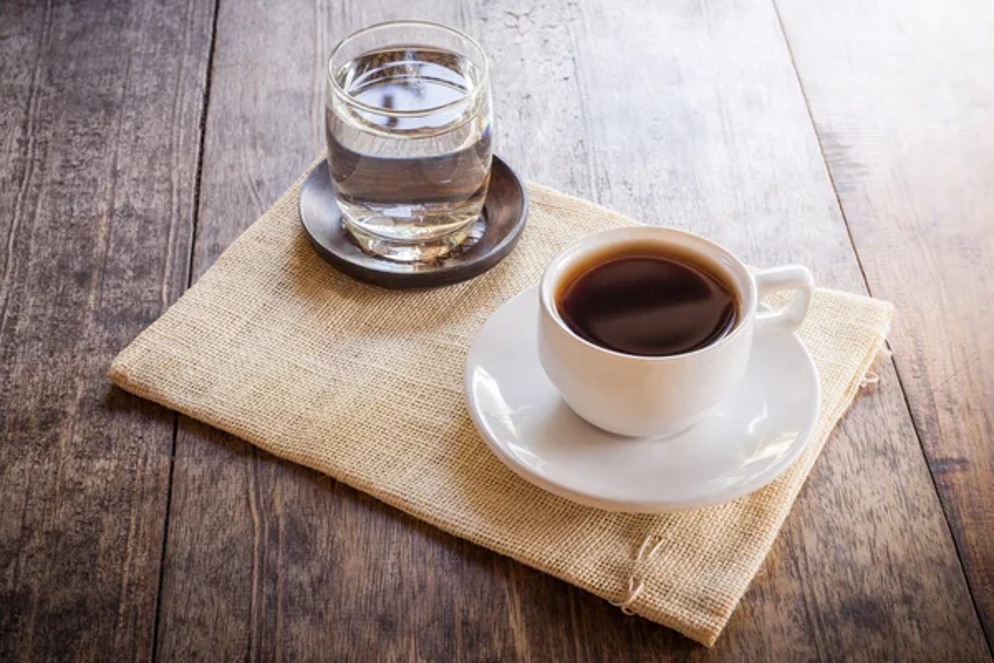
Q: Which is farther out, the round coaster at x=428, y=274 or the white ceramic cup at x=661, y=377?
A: the round coaster
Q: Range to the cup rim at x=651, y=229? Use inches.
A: 26.9 inches
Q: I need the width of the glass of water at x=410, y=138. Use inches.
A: 2.9 inches
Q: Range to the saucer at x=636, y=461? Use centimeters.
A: 65.9 centimeters
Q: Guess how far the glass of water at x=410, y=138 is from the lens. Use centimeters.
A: 71.8 centimeters
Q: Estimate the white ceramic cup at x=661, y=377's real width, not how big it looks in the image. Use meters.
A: 0.080 meters
